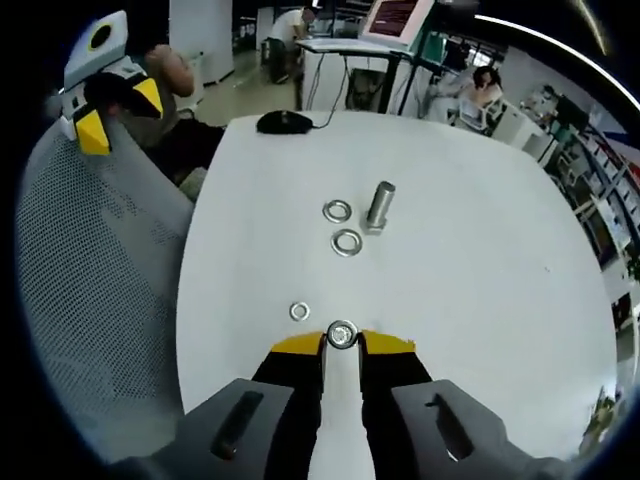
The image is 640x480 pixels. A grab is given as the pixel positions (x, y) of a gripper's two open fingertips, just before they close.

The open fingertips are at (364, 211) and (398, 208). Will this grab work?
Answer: Yes

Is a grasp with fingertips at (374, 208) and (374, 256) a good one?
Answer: No

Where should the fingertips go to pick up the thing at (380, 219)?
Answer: [[356, 204], [402, 210]]

